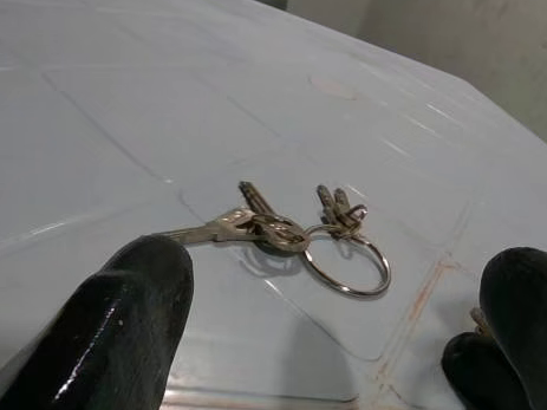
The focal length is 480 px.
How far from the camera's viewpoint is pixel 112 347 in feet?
0.215

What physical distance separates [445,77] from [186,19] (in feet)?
1.693

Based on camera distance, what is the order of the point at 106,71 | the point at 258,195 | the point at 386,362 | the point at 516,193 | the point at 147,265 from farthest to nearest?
the point at 516,193
the point at 106,71
the point at 258,195
the point at 386,362
the point at 147,265

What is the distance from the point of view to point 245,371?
0.429 ft

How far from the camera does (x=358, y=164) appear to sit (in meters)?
0.300

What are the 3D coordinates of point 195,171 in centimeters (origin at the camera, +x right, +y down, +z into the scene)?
(-3.4, -1.5, 21.6)

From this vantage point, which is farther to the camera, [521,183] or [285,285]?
[521,183]

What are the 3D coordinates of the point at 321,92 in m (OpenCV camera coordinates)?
(0.043, -0.097, 0.420)

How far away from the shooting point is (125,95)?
263 mm

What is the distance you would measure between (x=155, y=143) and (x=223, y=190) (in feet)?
0.139

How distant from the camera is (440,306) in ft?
0.633

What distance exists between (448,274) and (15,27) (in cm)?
27.5

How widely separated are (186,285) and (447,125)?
467 mm

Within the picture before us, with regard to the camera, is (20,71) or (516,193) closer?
(20,71)

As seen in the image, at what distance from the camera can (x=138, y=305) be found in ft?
0.240

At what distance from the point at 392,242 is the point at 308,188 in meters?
0.050

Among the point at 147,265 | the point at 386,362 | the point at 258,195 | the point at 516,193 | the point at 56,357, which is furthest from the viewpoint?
the point at 516,193

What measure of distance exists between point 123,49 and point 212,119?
9.8 centimetres

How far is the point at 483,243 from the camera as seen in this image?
0.862 feet

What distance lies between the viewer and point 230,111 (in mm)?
299

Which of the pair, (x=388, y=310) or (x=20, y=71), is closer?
(x=388, y=310)

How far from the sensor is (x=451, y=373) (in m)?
0.158

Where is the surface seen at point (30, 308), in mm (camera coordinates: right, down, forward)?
(-61, 26, 125)
